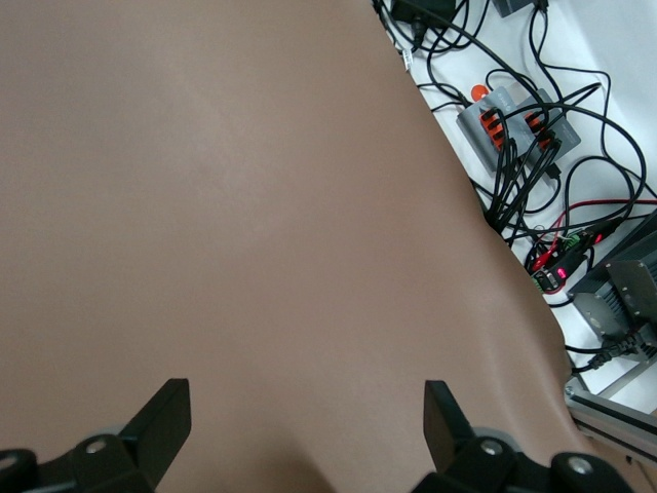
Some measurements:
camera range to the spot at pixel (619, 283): 0.493 meters.
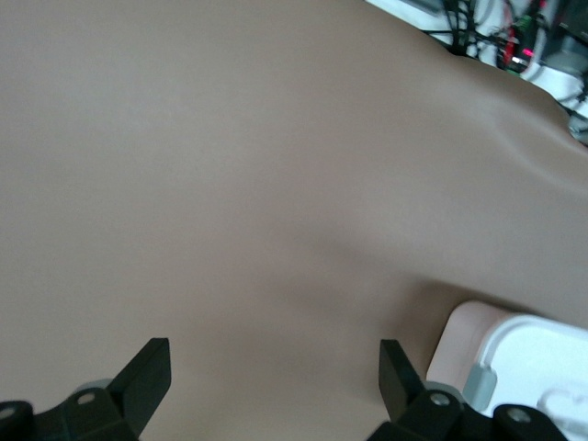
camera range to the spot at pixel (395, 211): 0.610 meters.
